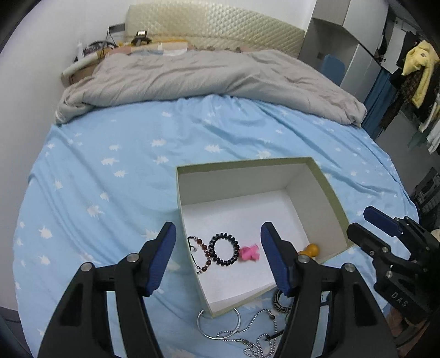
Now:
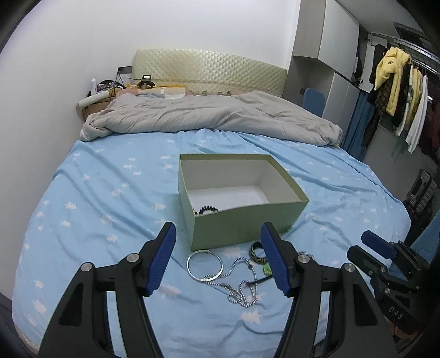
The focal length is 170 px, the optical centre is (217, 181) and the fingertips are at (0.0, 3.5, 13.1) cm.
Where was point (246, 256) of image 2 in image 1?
[269, 306]
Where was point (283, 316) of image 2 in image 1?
out of view
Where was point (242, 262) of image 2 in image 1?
[264, 314]
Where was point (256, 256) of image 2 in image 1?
[281, 307]
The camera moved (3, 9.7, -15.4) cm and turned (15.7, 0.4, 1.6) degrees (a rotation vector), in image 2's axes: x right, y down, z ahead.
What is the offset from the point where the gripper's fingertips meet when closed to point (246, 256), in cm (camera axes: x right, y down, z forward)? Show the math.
Match in image 1: (269, 306)
Lens distortion: too large to triangulate
Depth ≈ 30.2 cm
Right of the camera ≈ 5.7 cm
Down from the camera ≈ 14.6 cm
From the fingertips = (right, down, depth) − fingertips = (5.7, 14.6, 30.2) − (0.0, 3.5, 13.1) = (5.7, 11.1, 17.1) cm
Is that point where the fingertips would close? no
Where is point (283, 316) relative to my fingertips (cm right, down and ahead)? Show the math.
Match in image 1: out of view, so can't triangulate
Depth ≈ 20.1 cm
Right of the camera ≈ 11.0 cm
Down from the camera ≈ 22.6 cm
From the fingertips = (right, down, depth) − fingertips = (11.0, 22.6, 20.1) − (0.0, 3.5, 13.1) = (11.0, 19.1, 7.0) cm
Is that point where the fingertips would close? no
